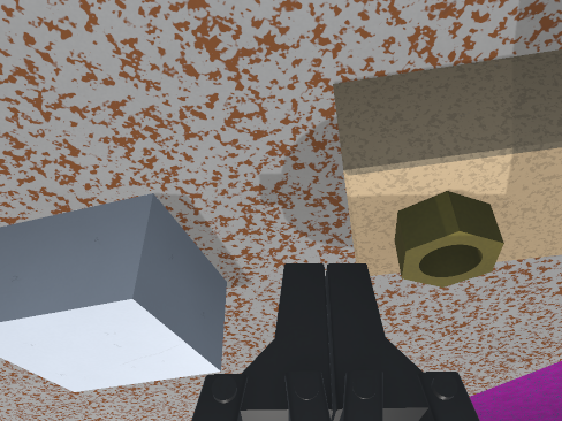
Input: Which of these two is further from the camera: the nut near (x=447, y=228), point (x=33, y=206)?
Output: point (x=33, y=206)
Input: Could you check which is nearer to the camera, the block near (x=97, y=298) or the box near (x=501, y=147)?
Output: the box
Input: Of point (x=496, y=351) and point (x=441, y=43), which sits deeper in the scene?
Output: point (x=496, y=351)
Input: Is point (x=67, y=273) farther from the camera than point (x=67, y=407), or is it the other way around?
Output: point (x=67, y=407)
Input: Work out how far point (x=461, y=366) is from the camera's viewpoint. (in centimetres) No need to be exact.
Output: approximately 26cm
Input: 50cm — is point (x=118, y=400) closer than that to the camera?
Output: yep
